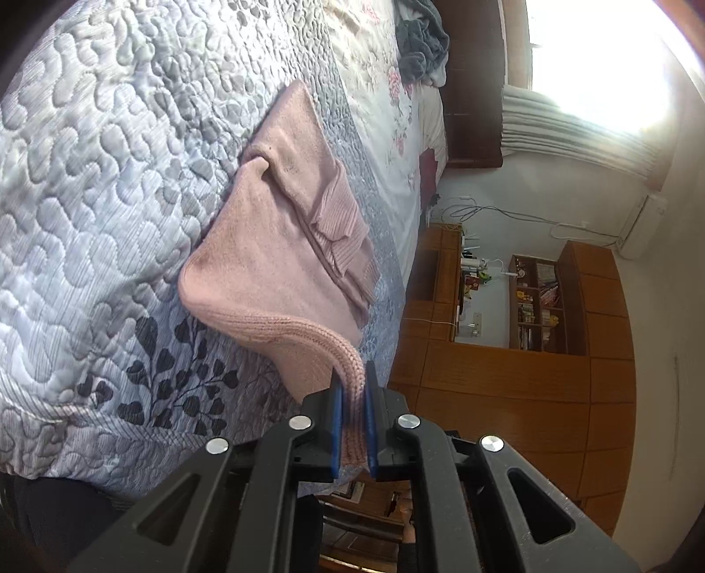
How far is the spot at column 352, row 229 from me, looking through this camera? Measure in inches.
17.7 in

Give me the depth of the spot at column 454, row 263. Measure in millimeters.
2239 mm

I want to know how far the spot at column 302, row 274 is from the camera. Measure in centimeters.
39.1 cm

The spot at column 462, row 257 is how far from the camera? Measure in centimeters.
233.7 cm

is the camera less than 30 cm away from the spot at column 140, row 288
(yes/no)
yes

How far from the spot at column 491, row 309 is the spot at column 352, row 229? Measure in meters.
2.557 m

